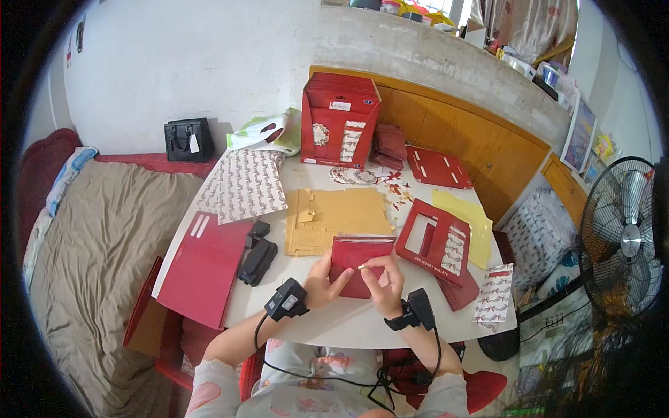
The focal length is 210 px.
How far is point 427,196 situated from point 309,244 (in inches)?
15.78

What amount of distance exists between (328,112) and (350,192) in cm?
22.7

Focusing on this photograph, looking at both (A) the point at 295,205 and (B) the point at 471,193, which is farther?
(B) the point at 471,193

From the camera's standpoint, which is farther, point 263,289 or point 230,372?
point 263,289

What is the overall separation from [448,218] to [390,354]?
1.505 feet

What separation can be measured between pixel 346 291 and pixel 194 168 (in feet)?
2.830

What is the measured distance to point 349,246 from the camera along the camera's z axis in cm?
36.1

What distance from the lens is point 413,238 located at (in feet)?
1.632

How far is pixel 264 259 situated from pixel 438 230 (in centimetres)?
43.1

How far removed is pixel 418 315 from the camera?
0.968ft

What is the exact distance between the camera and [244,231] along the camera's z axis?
45.4cm

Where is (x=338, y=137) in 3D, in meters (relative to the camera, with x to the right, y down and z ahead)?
(-0.013, -0.208, 0.579)

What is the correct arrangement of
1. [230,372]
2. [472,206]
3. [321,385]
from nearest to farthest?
[230,372] → [321,385] → [472,206]

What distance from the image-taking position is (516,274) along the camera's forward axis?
3.341ft

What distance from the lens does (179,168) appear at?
76.8 centimetres

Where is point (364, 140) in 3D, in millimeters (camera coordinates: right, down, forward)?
(61, -201, 581)

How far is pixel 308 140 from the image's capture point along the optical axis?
0.590 metres

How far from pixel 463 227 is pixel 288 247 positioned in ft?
1.555

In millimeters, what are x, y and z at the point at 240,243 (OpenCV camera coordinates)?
(-226, 71, 432)

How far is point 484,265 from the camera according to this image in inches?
19.19

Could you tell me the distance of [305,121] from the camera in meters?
0.536

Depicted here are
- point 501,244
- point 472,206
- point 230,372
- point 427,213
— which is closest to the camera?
point 230,372

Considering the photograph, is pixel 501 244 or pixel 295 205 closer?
pixel 295 205
